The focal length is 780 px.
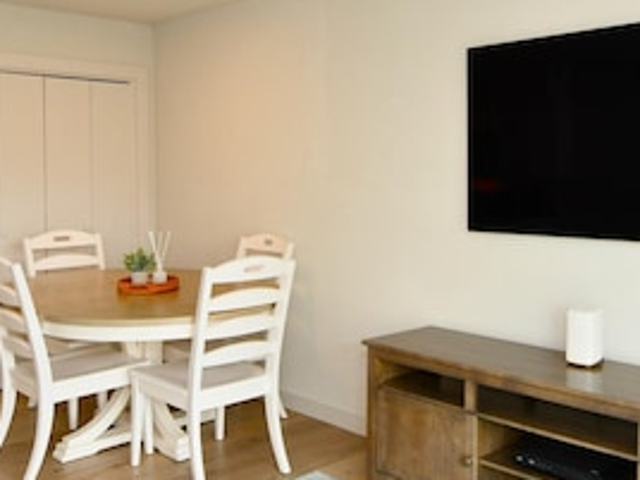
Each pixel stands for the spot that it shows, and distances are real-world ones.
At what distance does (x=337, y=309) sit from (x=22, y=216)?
2186mm

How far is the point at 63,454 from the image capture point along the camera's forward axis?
3718 millimetres

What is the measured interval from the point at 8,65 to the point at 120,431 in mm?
2336

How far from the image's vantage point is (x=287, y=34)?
4303 mm

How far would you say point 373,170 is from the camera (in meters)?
3.80

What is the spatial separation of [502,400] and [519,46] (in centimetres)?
140

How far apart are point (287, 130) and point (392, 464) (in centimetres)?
200

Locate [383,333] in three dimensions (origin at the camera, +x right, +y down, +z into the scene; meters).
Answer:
(0.32, 0.45, 3.77)

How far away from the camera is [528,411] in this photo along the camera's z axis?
8.88 ft

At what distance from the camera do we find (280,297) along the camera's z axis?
134 inches

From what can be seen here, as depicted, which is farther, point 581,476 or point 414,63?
point 414,63

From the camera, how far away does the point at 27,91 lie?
5058 mm

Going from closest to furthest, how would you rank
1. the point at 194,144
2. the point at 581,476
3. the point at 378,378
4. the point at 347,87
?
the point at 581,476, the point at 378,378, the point at 347,87, the point at 194,144

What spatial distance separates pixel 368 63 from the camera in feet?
12.5

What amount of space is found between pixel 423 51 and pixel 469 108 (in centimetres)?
40

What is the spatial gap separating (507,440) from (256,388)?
1.14m

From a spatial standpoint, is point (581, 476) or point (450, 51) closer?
point (581, 476)

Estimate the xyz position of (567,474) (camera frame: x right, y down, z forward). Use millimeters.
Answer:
(825, 782, 2488)

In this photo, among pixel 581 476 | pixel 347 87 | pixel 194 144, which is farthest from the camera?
pixel 194 144

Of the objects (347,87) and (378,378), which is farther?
(347,87)

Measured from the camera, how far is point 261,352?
11.3 ft

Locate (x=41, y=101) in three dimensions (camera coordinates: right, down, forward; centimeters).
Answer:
(-166, -84, 511)

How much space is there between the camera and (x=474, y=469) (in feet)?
9.00
